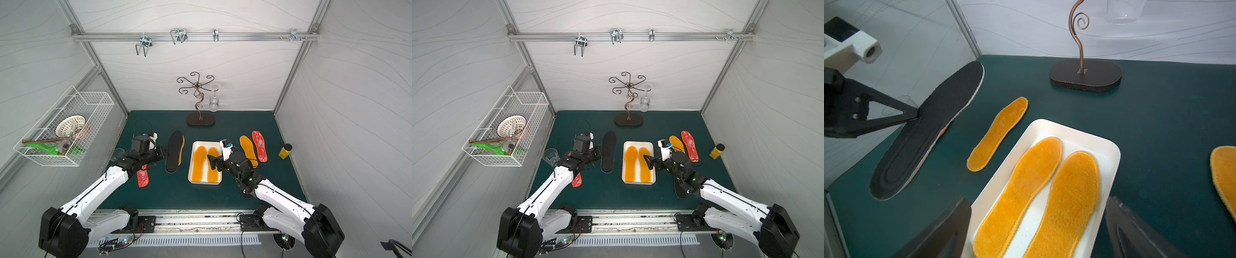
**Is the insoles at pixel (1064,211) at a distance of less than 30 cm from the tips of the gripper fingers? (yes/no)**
Yes.

